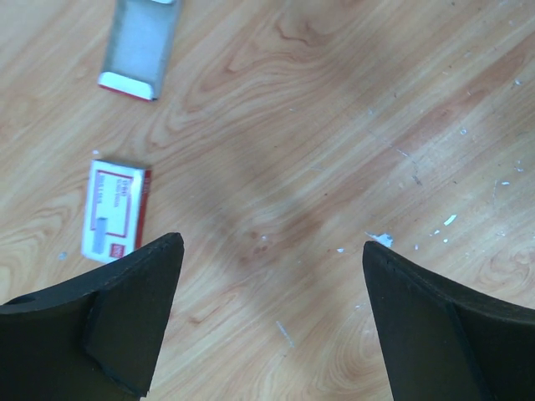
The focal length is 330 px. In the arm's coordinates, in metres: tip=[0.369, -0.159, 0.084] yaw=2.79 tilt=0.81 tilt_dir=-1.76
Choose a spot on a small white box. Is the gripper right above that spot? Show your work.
Small white box: at (118, 187)
Going straight down, the gripper lands at: (289, 224)
Error right in the picture ≈ -0.112 m
Error up in the picture ≈ 0.022 m
Picture right, in the arm's axes = (cos(yaw), sin(yaw)) = (cos(2.79), sin(2.79)) = (-0.939, 0.344)
Picture up, in the arm's axes = (-sin(yaw), cos(yaw)) = (-0.344, -0.939)
Move = error right * picture right + error up * picture up = -0.112 * (-0.939, 0.344) + 0.022 * (-0.344, -0.939) = (0.098, -0.059) m
New position = tip + move = (0.369, -0.159) + (0.098, -0.059) = (0.467, -0.218) m
Length of the move = sqrt(0.098^2 + (-0.059)^2) = 0.114 m
Lined up (within 0.02 m)? 0.114 >= 0.02, so no
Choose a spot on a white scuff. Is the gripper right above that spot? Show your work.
White scuff: at (387, 237)
Going straight down, the gripper lands at: (289, 224)
Error right in the picture ≈ 0.064 m
Error up in the picture ≈ -0.006 m
Picture right, in the arm's axes = (cos(yaw), sin(yaw)) = (cos(2.79), sin(2.79)) = (-0.939, 0.344)
Picture up, in the arm's axes = (-sin(yaw), cos(yaw)) = (-0.344, -0.939)
Move = error right * picture right + error up * picture up = 0.064 * (-0.939, 0.344) + (-0.006) * (-0.344, -0.939) = (-0.058, 0.028) m
New position = tip + move = (0.369, -0.159) + (-0.058, 0.028) = (0.311, -0.131) m
Length of the move = sqrt((-0.058)^2 + 0.028^2) = 0.064 m
Lined up (within 0.02 m)? 0.064 >= 0.02, so no
